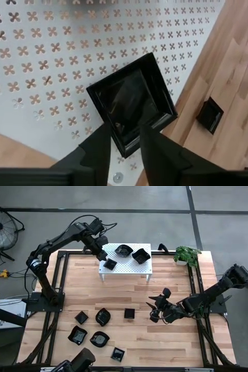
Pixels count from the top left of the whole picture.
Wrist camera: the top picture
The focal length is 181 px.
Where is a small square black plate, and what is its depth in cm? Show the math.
Pixel: (130, 106)
Opposite edges: (104, 123), (167, 89)
Size in the image = √((167 - 104)² + (123 - 89)²) = 72 px
True size ≈ 6.1 cm
Distance = focal length × true size / size in the image = 181 × 6.1 / 72 = 15.3 cm
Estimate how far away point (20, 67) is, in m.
0.122
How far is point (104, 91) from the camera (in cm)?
14.4
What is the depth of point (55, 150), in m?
0.134
